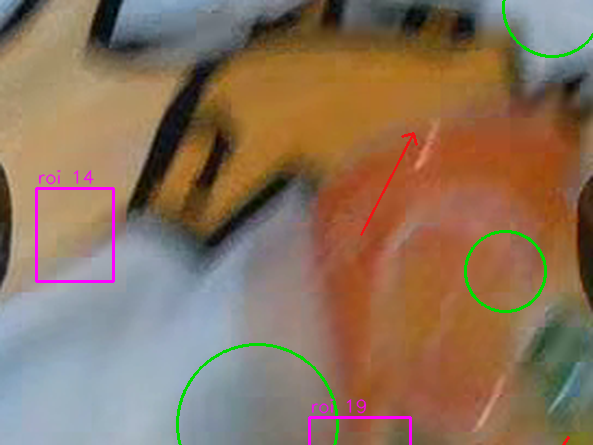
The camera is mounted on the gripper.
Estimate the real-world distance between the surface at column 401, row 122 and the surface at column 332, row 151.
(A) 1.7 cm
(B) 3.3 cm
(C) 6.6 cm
A
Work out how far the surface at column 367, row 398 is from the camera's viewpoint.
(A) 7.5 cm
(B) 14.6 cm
B
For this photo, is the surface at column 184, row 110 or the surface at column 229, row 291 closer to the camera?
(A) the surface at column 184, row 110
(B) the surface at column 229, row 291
B
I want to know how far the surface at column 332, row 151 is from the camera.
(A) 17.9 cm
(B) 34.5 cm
A
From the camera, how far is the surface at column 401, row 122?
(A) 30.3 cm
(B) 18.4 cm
B
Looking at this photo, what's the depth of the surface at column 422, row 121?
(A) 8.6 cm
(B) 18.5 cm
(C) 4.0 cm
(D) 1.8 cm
B
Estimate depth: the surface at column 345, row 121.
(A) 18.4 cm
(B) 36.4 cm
A
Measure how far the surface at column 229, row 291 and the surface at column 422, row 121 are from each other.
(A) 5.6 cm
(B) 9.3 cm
A
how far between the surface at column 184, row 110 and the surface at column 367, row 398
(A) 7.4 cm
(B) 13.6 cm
A
